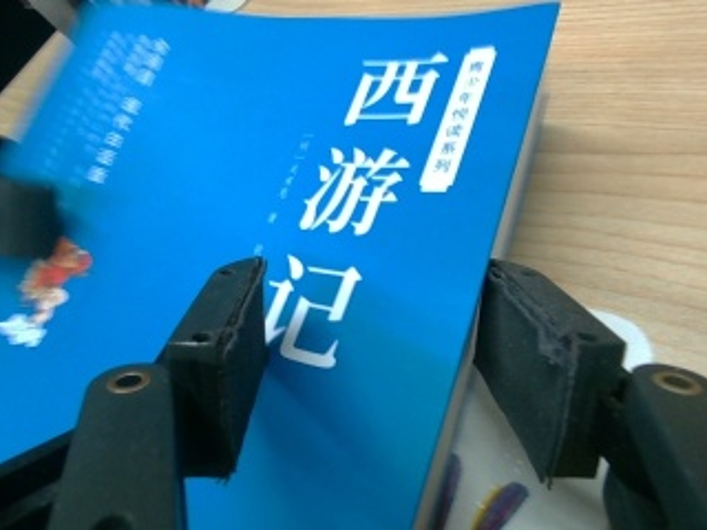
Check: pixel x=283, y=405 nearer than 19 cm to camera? Yes.
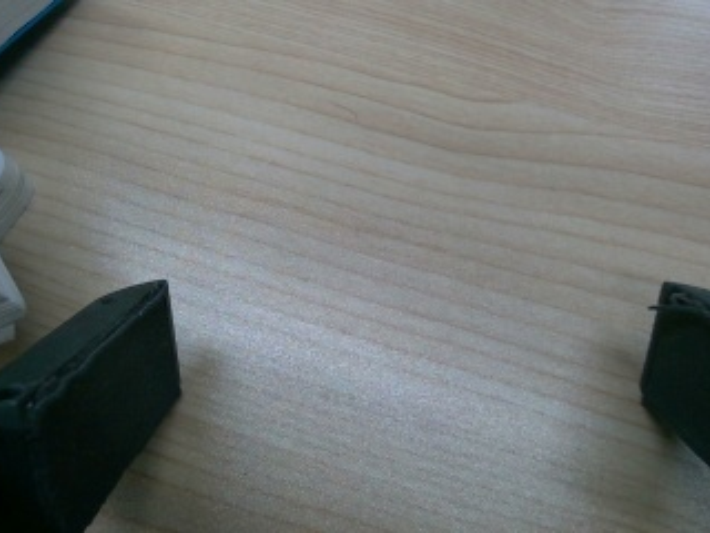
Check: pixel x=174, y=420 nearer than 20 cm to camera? Yes.
